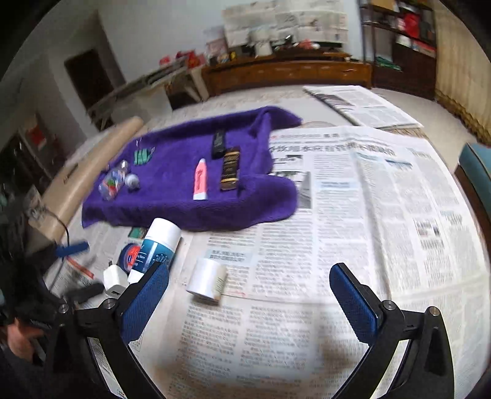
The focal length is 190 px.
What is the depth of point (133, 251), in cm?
18.4
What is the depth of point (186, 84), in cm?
171.7
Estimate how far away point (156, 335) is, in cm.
13.7
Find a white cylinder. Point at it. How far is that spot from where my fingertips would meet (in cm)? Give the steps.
Where the fingertips would meet: pixel (250, 262), depth ≈ 12.9 cm
White cylinder: pixel (207, 281), depth ≈ 14.1 cm
Forward = object depth - fingertip depth = 14.1 - 12.9 = 1.2 cm
Right of the fingertips ≈ -3.4 cm
Down from the fingertips ≈ 2.1 cm
Total distance = √(forward² + right² + down²) = √(1.2² + (-3.4)² + 2.1²) = 4.2 cm
